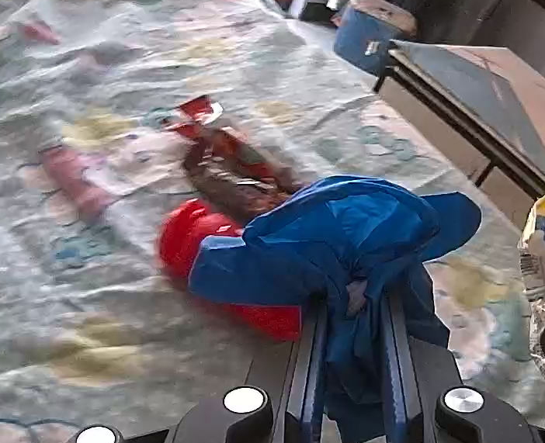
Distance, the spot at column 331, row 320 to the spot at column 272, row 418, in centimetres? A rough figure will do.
3 centimetres

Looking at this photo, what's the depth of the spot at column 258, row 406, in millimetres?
76 millimetres

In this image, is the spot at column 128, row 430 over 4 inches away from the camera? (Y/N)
Y

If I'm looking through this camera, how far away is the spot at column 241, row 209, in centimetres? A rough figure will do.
24 centimetres

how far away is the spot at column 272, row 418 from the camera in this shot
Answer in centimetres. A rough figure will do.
8 centimetres

